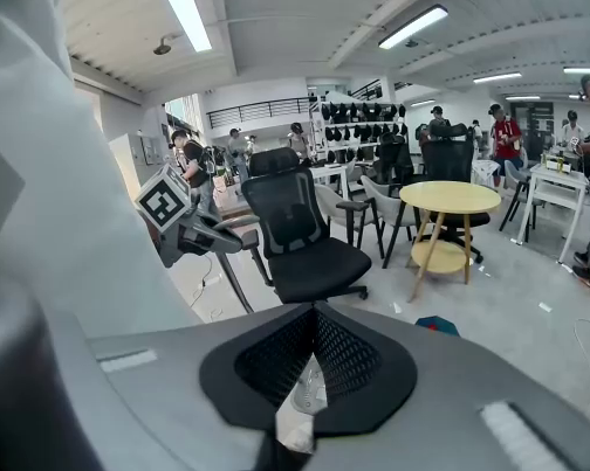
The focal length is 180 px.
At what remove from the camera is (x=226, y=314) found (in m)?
1.313

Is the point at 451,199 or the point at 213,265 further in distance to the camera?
the point at 213,265

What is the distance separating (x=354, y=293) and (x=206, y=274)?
5.029 feet

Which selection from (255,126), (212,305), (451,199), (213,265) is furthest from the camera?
(255,126)

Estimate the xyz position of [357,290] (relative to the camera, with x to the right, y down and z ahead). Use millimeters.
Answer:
(423, 387, 1152)

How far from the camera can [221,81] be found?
2.378 meters

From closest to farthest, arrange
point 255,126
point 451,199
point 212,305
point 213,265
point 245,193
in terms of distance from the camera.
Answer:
point 451,199, point 245,193, point 212,305, point 213,265, point 255,126

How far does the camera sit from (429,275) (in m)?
1.159

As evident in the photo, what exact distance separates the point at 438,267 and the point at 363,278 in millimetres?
593

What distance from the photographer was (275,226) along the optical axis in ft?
3.853

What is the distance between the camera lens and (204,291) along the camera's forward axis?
1.609 metres

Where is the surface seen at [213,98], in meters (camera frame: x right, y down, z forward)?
(-3.341, -5.205, 5.508)

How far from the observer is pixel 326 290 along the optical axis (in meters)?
0.790

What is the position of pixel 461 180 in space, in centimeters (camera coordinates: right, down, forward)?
(149.7, -47.3, 113.6)

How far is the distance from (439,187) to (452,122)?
5608 millimetres

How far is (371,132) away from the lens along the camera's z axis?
2814 millimetres

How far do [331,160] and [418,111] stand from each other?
16.530ft

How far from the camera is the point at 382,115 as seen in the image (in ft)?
9.004

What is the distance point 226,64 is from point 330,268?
11.831 ft

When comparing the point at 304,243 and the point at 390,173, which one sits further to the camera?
the point at 390,173

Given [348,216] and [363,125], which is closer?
[348,216]

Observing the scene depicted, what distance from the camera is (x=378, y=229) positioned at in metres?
1.334

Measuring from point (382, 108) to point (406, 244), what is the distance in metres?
2.827
